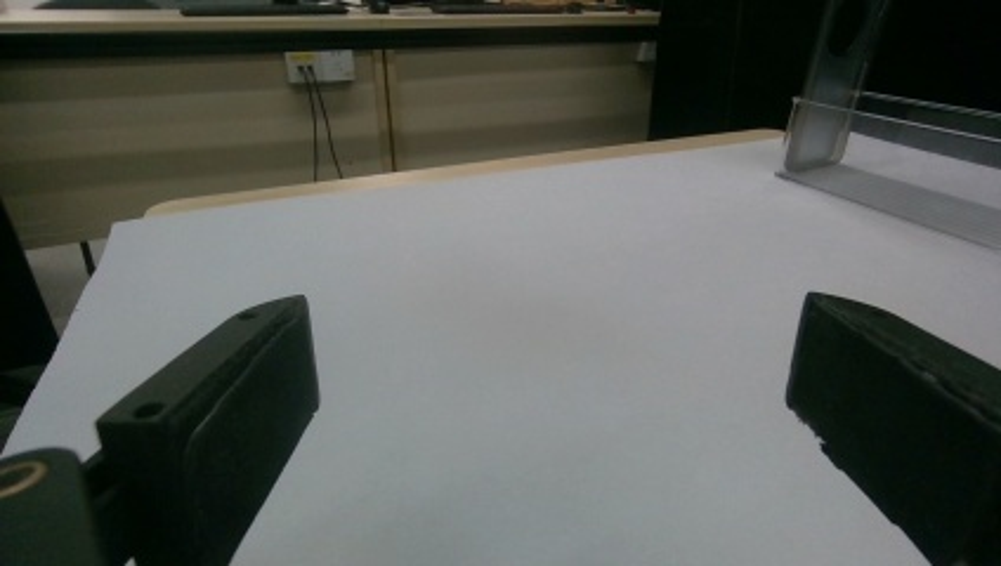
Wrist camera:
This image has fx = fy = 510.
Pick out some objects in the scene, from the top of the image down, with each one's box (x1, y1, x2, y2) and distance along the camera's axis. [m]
1. clear acrylic stand: [779, 0, 1001, 250], 0.398 m
2. wooden desk: [0, 9, 656, 248], 1.204 m
3. white power outlet: [286, 50, 354, 85], 1.337 m
4. wooden desk: [7, 139, 1001, 566], 0.253 m

